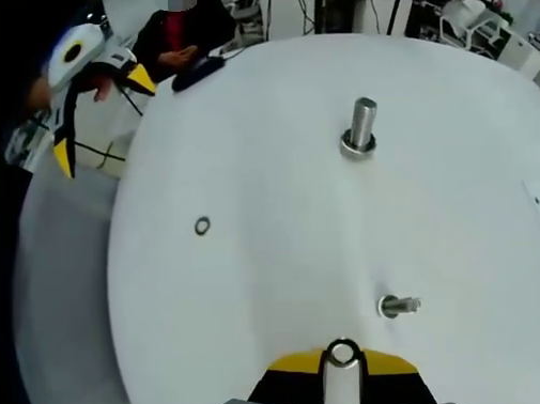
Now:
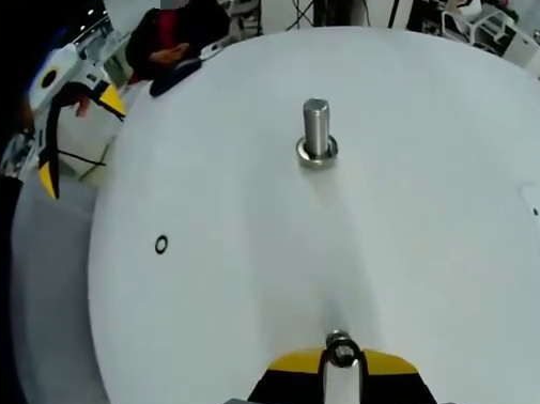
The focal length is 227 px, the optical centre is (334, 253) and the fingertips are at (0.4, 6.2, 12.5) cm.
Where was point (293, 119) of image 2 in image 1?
[327, 117]
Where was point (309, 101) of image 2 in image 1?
[360, 99]
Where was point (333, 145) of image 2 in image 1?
[372, 140]
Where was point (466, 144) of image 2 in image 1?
[476, 144]
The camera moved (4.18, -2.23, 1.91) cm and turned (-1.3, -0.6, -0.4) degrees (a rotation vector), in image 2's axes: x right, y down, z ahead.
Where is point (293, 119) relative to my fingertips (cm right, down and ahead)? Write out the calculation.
Match in image 1: (327, 117)
Lens distortion: too large to triangulate
Depth by eye ≈ 21.2 cm
Right of the camera ≈ -4.4 cm
Down from the camera ≈ -14.5 cm
From the fingertips = (right, down, depth) - fingertips = (-4.4, -14.5, 21.2) - (0.4, 6.2, 12.5) = (-4.8, -20.7, 8.7) cm
Is that point where the fingertips would close? no
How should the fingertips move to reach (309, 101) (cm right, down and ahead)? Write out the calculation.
Match in image 1: (360, 99)
Lens distortion: too large to triangulate
Depth by eye ≈ 13.6 cm
Right of the camera ≈ -1.8 cm
Down from the camera ≈ -10.9 cm
From the fingertips = (right, down, depth) - fingertips = (-1.8, -10.9, 13.6) - (0.4, 6.2, 12.5) = (-2.2, -17.1, 1.1) cm
Is that point where the fingertips would close? no
